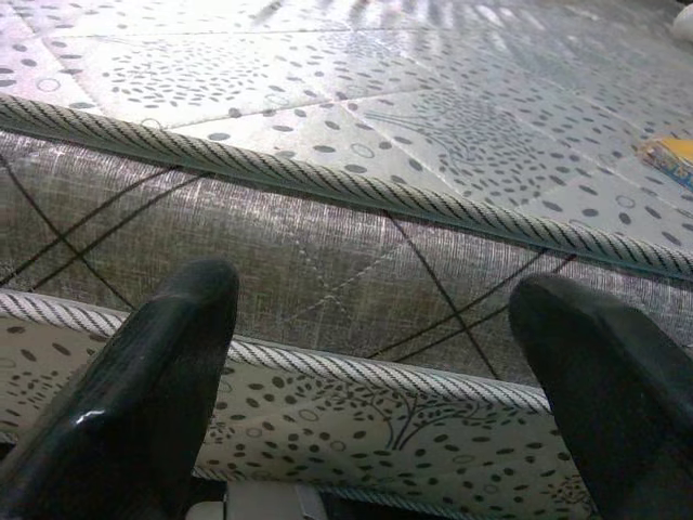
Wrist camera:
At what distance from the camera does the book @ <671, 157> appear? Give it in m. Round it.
Approximately 0.26 metres.

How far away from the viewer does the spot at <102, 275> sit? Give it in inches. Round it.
The depth is 7 inches.

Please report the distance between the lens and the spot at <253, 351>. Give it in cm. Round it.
Maybe 18 centimetres.

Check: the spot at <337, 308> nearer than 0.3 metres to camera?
yes

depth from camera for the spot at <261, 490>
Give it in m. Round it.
Depth: 0.21 metres.

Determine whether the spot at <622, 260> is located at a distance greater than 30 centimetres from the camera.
no

